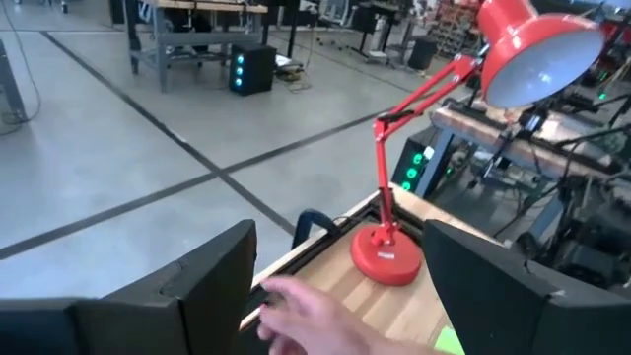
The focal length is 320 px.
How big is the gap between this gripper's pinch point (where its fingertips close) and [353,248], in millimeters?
567

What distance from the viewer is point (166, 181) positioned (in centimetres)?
211.1

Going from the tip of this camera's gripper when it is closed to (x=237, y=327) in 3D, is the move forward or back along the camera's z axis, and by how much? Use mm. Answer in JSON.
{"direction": "back", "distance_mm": 21}

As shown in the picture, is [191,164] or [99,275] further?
[191,164]

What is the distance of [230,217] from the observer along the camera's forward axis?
1.950 m

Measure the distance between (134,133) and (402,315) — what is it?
2.611 meters

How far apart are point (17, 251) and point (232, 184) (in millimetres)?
1145

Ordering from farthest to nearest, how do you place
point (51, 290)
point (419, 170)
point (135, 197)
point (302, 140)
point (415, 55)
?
point (415, 55) > point (302, 140) > point (419, 170) > point (135, 197) > point (51, 290)

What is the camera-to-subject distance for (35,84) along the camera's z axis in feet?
9.419

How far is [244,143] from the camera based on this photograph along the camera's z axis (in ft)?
8.949

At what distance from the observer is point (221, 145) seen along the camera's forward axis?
2.625 m

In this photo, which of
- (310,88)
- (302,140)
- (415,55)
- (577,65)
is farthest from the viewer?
(415,55)

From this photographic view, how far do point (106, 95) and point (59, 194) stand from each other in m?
1.532

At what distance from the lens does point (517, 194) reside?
2.470 meters

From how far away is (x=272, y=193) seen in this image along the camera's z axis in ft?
7.310

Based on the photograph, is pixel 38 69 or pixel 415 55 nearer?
pixel 38 69

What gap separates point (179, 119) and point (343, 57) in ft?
12.345

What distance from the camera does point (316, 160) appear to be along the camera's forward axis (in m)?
2.729

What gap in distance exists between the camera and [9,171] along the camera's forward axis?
191.3cm

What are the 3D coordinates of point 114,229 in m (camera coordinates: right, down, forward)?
(-1.094, 0.264, 1.707)

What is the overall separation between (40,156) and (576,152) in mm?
3060

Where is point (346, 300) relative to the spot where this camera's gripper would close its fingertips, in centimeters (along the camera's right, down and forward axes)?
(4.2, 19.7, 46.4)

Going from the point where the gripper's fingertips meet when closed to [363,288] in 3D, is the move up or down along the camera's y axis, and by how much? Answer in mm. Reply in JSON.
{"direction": "down", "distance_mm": 185}

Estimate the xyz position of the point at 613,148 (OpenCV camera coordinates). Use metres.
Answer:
(1.315, -0.142, 1.404)

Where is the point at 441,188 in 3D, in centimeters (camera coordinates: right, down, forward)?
(87.5, 6.0, 226.0)

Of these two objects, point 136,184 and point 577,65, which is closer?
point 577,65

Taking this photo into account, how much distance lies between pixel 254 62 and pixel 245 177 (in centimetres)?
179.2
